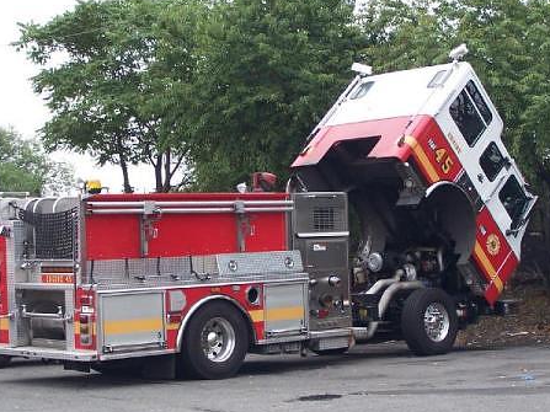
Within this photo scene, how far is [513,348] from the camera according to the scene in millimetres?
17301

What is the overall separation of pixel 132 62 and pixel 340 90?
1506 centimetres

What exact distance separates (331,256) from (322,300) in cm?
63

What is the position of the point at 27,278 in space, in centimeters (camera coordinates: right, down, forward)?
(-313, 92, 1393)

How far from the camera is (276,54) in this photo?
67.2 feet

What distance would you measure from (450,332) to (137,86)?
19.8m

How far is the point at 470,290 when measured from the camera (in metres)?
16.8

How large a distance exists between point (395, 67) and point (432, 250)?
14.8 ft

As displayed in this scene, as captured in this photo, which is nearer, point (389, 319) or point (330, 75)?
point (389, 319)

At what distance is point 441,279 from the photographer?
16875 millimetres

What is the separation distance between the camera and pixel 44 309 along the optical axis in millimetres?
13580

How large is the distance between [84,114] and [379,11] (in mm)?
15533

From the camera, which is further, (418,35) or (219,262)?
(418,35)

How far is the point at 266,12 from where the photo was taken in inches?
840

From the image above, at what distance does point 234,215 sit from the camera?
14327 millimetres

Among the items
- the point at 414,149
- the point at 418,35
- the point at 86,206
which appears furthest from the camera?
the point at 418,35

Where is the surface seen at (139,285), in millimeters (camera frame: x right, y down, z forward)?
(-1609, 951, 13136)

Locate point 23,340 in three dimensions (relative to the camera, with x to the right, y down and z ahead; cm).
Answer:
(-317, 169, 1391)

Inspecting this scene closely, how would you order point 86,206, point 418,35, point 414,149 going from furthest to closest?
point 418,35 → point 414,149 → point 86,206

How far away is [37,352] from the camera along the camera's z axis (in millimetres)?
13478

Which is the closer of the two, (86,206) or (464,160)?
(86,206)

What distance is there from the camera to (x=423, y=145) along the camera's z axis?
15372 mm

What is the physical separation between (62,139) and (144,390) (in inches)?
927
